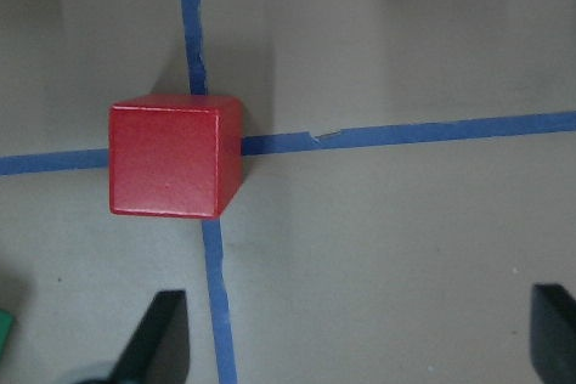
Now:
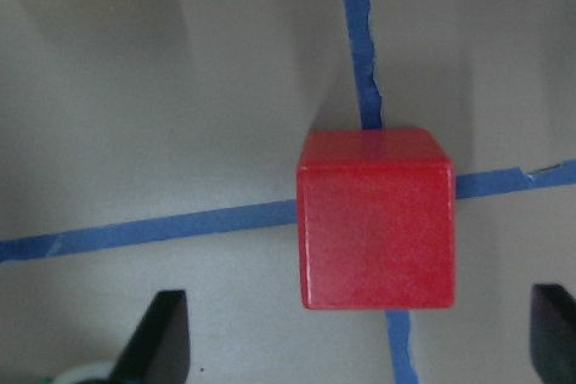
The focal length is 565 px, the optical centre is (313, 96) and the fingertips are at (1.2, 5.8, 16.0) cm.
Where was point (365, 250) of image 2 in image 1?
[152, 170]
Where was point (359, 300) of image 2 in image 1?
[147, 207]
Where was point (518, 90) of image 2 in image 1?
[309, 73]
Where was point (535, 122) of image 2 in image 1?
[321, 98]
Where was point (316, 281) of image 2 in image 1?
[117, 191]
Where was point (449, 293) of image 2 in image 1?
[211, 206]
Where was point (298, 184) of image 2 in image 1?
[110, 119]
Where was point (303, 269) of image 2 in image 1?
[110, 183]
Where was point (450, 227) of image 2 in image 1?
[215, 156]
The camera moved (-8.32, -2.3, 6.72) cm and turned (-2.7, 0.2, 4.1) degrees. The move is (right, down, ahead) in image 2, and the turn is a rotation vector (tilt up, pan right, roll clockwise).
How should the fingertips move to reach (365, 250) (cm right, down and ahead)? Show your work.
Match in image 1: (152, 170)
Lens distortion: small
With the camera's turn undone = (152, 170) rotated by (2.7, -0.2, -4.1) degrees = (155, 154)
Disparity in x = 155 - 365 = -210 px
Pixels from centre = 155 - 313 = -158 px
Depth = (focal length * move right - pixels from centre * move ahead) / disparity = (565 * (-8.32) - (-158) * 6.72) / (-210) = (-4700.8 - (-1061.76)) / (-210) = -3639.04 / (-210) = 17.3 cm
Right of the camera = (x - centre x) * depth / focal length = (365 - 313) * 17.3 / 565 = 1.6 cm
Down from the camera = (y - centre y) * depth / focal length = (250 - 96) * 17.3 / 565 = 4.7 cm
From the fingertips = (right, down, depth) - fingertips = (1.6, 4.7, 17.3) - (1.2, 5.8, 16.0) = (0.4, -1.1, 1.3) cm
Is that point where the fingertips would close? maybe
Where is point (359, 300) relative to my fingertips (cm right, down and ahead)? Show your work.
Match in image 1: (147, 207)
Lens distortion: small
With the camera's turn undone = (147, 207) rotated by (2.7, -0.2, -4.1) degrees = (154, 191)
Disparity in x = 154 - 359 = -205 px
Pixels from centre = 154 - 313 = -159 px
Depth = (focal length * move right - pixels from centre * move ahead) / disparity = (565 * (-8.32) - (-159) * 6.72) / (-205) = (-4700.8 - (-1068.48)) / (-205) = -3632.32 / (-205) = 17.7 cm
Right of the camera = (x - centre x) * depth / focal length = (359 - 313) * 17.7 / 565 = 1.4 cm
Down from the camera = (y - centre y) * depth / focal length = (300 - 96) * 17.7 / 565 = 6.4 cm
From the fingertips = (right, down, depth) - fingertips = (1.4, 6.4, 17.7) - (1.2, 5.8, 16.0) = (0.2, 0.6, 1.7) cm
Is that point where the fingertips would close? no
